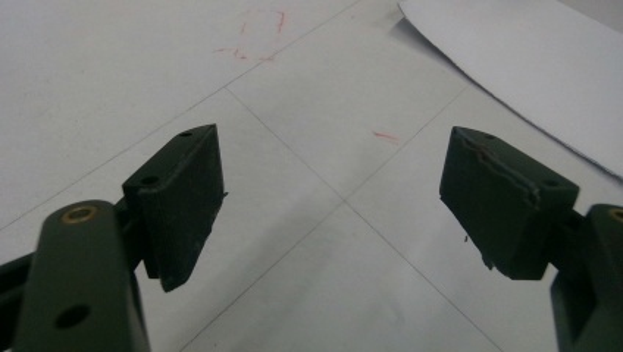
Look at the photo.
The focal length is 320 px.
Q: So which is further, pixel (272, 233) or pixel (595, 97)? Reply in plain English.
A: My answer is pixel (595, 97).
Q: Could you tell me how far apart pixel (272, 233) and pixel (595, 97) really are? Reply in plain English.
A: Roughly 192mm.
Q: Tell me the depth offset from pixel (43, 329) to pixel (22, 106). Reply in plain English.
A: Pixel (22, 106) is farther by 119mm.
